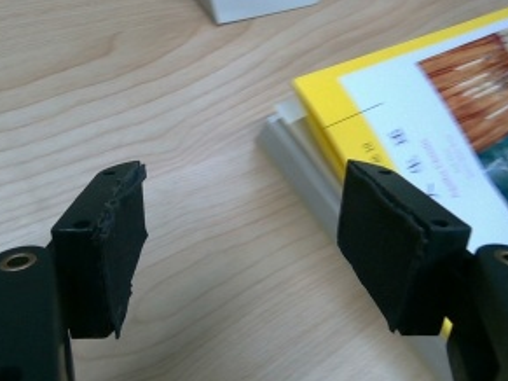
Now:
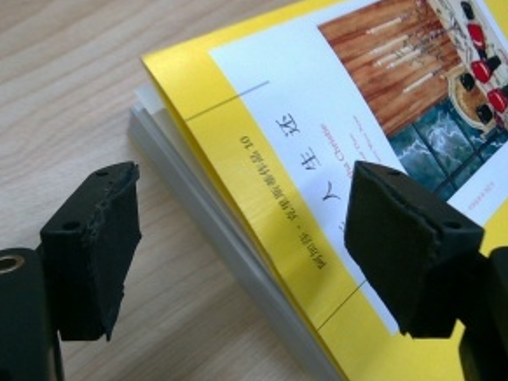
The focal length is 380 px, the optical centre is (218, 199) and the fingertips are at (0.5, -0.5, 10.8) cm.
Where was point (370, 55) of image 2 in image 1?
[459, 87]
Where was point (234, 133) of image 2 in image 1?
[359, 140]
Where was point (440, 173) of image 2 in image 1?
out of view
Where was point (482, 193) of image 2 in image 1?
out of view
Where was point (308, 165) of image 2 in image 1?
[413, 169]
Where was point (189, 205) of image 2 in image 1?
[309, 198]
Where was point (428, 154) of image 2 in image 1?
out of view
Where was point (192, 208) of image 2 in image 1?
[311, 201]
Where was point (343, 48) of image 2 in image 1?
[437, 80]
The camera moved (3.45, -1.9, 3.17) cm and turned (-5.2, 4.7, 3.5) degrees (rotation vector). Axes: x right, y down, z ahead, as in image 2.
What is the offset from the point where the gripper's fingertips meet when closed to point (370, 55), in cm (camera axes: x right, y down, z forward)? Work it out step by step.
In image 1: (459, 87)
Lens distortion: small
Corrected for the turn = (459, 87) rotated by (5.2, -4.7, -3.5) degrees = (416, 41)
Parallax in x = 416 - 370 = 46 px
Pixels from centre = 416 - 218 = 198 px
Depth = (focal length * move right - pixels from centre * move ahead) / parallax = (380 * 3.45 - 198 * 3.17) / 46 = (1311 - 627.66) / 46 = 683.34 / 46 = 14.9 cm
Right of the camera = (x - centre x) * depth / focal length = (370 - 218) * 14.9 / 380 = 6.0 cm
Down from the camera = (y - centre y) * depth / focal length = (55 - 199) * 14.9 / 380 = -5.6 cm
From the fingertips = (right, down, depth) - fingertips = (6.0, -5.6, 14.9) - (0.5, -0.5, 10.8) = (5.5, -5.1, 4.1) cm
Would closing now pinch that exact spot? no
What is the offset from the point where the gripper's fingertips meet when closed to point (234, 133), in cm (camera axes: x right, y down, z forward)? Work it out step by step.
In image 1: (359, 140)
Lens distortion: small
Corrected for the turn = (359, 140) rotated by (5.2, -4.7, -3.5) degrees = (322, 99)
Parallax in x = 322 - 234 = 88 px
Pixels from centre = 322 - 218 = 104 px
Depth = (focal length * move right - pixels from centre * move ahead) / parallax = (380 * 3.45 - 104 * 3.17) / 88 = (1311 - 329.68) / 88 = 981.32 / 88 = 11.2 cm
Right of the camera = (x - centre x) * depth / focal length = (234 - 218) * 11.2 / 380 = 0.5 cm
Down from the camera = (y - centre y) * depth / focal length = (133 - 199) * 11.2 / 380 = -1.9 cm
From the fingertips = (right, down, depth) - fingertips = (0.5, -1.9, 11.2) - (0.5, -0.5, 10.8) = (0.0, -1.4, 0.4) cm
Would closing now pinch that exact spot? maybe
